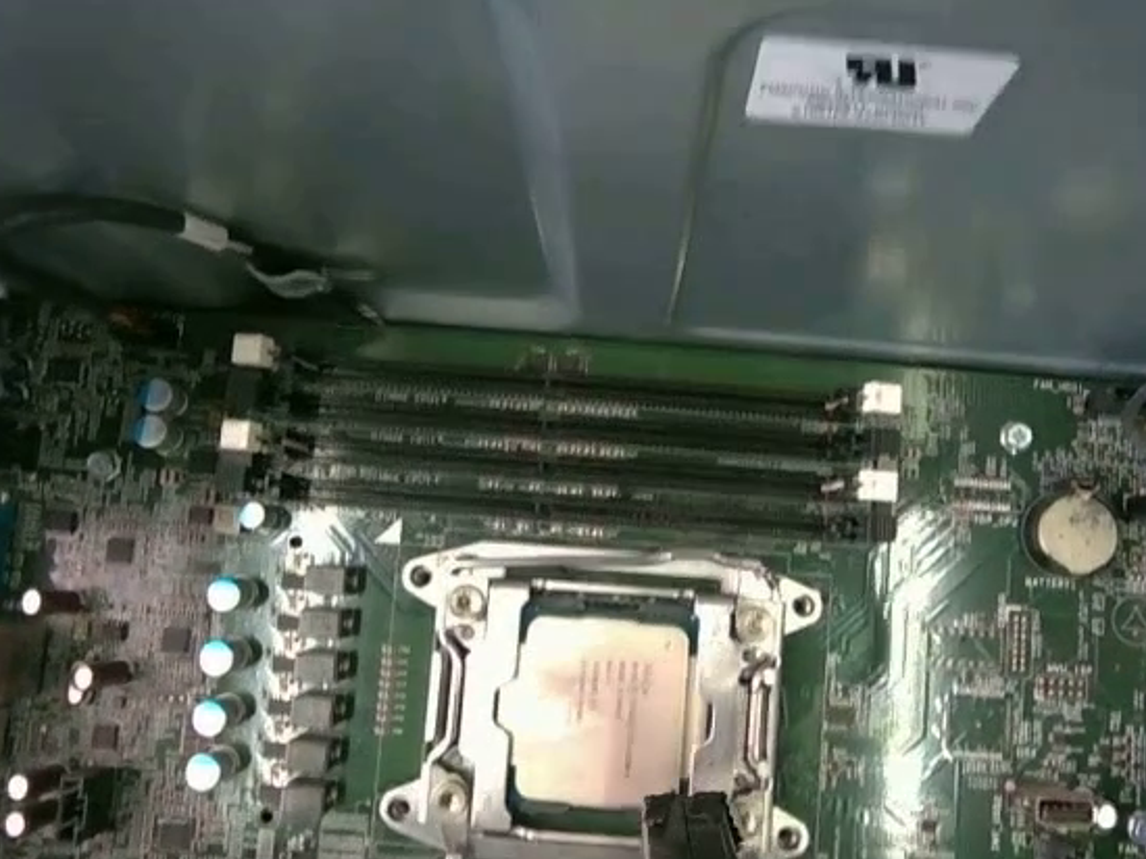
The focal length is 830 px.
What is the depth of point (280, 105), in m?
0.119
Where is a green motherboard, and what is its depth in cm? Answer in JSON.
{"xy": [972, 684], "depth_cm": 20.4}
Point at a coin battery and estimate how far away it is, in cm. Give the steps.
Location: (1069, 528)
Opposite edges: (1039, 498), (1107, 566)
Span in the image = √((1107 − 1039)² + (566 − 498)²) = 96 px
Physical span ≈ 2.3 cm
Distance = focal length × physical span / span in the image = 830 × 2.3 / 96 = 19.9 cm
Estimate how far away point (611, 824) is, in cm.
19.5
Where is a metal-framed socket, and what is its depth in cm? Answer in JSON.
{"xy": [607, 714], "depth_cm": 19.3}
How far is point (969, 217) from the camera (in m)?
0.134
